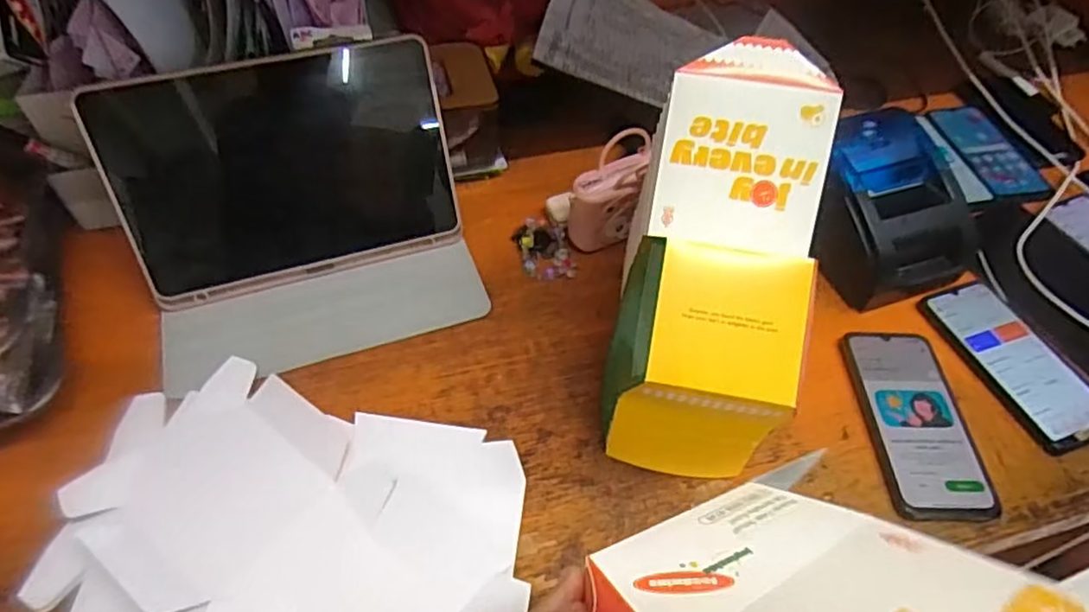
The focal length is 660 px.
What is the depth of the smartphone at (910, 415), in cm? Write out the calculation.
Opposite edges: (878, 332), (953, 520)
Physical size across the view ≈ 17.1 cm
Size in pixels = √((953 − 878)² + (520 − 332)²) = 202 px
Depth = focal length × physical size / size in pixels = 660 × 17.1 / 202 = 55.9 cm
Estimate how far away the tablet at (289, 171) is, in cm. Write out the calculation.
Opposite edges: (113, 201), (444, 137)
Physical size across the view ≈ 30.4 cm
Size in pixels = √((444 − 113)² + (201 − 137)²) = 337 px
Depth = focal length × physical size / size in pixels = 660 × 30.4 / 337 = 59.5 cm
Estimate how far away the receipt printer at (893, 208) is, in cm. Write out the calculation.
Opposite edges: (889, 107), (889, 303)
Physical size across the view ≈ 19.1 cm
Size in pixels = 303 − 107 = 196 px
Depth = focal length × physical size / size in pixels = 660 × 19.1 / 196 = 64.3 cm
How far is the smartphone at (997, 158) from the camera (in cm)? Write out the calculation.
Opposite edges: (927, 113), (1051, 190)
Physical size across the view ≈ 17.6 cm
Size in pixels = √((1051 − 927)² + (190 − 113)²) = 146 px
Depth = focal length × physical size / size in pixels = 660 × 17.6 / 146 = 79.6 cm
